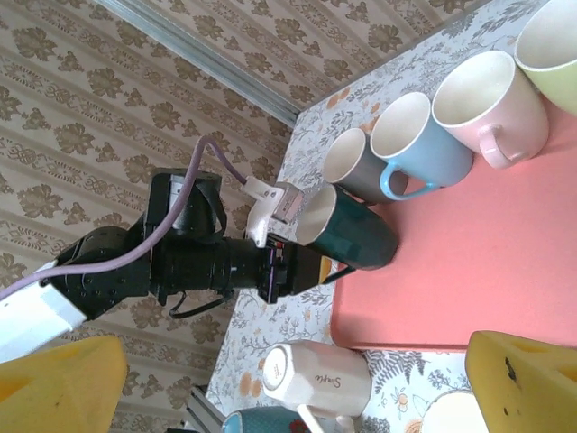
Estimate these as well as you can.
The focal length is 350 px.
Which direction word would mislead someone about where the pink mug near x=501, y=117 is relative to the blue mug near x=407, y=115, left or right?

Left.

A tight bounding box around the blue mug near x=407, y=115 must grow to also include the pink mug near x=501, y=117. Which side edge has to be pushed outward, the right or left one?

Right.

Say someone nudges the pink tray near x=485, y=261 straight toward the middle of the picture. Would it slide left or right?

Left.

